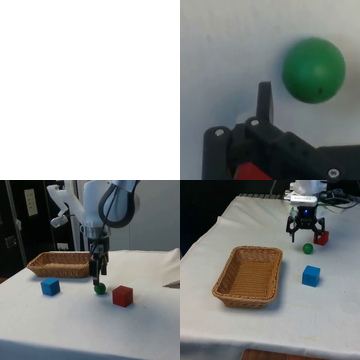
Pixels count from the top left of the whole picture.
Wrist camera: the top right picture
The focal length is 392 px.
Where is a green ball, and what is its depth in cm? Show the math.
Pixel: (313, 69)
Edges: (313, 37), (313, 103)
Apparent size = 103 - 37 = 66 px
Actual size ~ 4.5 cm
Distance from the camera = focal length * actual size / apparent size = 392 * 4.5 / 66 = 26.7 cm
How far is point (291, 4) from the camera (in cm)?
26.4
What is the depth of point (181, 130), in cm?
32.9
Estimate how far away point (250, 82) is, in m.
0.301
